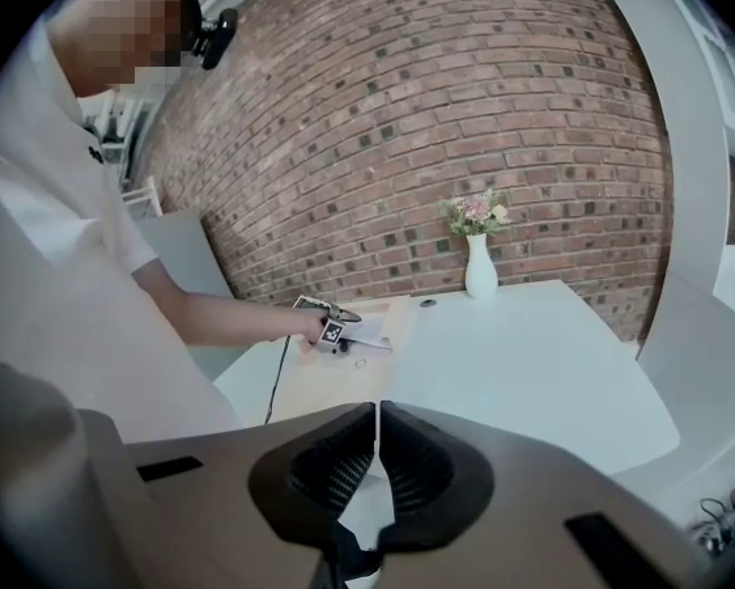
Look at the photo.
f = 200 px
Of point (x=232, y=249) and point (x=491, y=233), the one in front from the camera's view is point (x=491, y=233).
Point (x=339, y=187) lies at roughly 29.7 in from the camera.
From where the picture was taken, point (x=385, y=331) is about 22.1 in away.
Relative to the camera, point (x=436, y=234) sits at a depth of 28.0 in.
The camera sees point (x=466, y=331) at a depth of 20.9 in.
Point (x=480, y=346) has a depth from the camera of 18.2 in.
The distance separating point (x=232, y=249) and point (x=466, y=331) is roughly 52.9 in.
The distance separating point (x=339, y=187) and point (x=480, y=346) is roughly 29.9 in.
